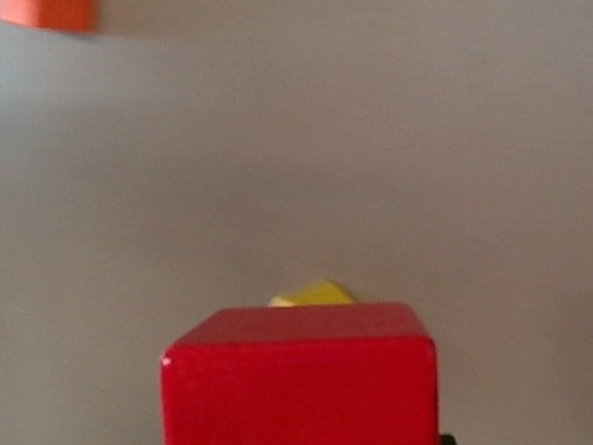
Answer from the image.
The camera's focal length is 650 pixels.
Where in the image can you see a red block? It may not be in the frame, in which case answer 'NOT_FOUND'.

(301, 439)

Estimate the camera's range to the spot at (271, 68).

About 41.1 cm from the camera.

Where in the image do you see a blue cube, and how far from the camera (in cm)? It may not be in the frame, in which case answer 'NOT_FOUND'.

NOT_FOUND

